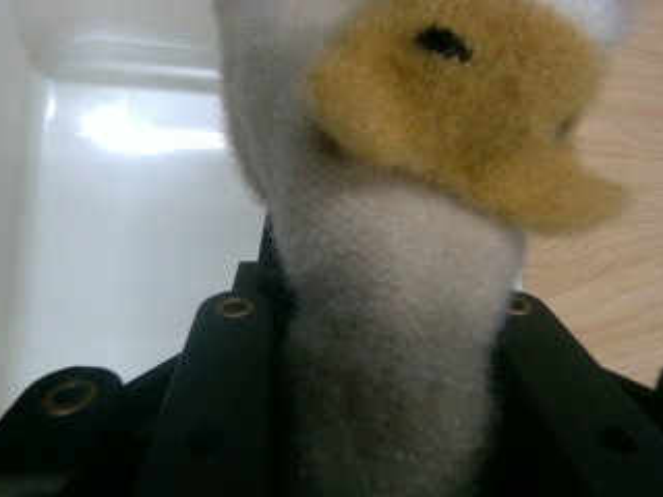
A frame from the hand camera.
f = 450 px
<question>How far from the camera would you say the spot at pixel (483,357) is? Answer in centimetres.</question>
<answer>Its depth is about 6.9cm.</answer>
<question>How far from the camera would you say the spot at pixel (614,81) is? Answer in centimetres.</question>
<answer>Its depth is about 31.7cm.</answer>
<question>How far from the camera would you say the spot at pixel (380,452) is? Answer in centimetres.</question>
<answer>Its depth is about 6.6cm.</answer>
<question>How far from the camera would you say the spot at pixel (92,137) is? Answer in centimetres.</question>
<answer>Its depth is about 21.7cm.</answer>
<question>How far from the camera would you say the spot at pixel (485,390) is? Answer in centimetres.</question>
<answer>Its depth is about 6.8cm.</answer>
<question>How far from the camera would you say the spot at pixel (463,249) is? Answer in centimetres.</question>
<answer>Its depth is about 6.7cm.</answer>
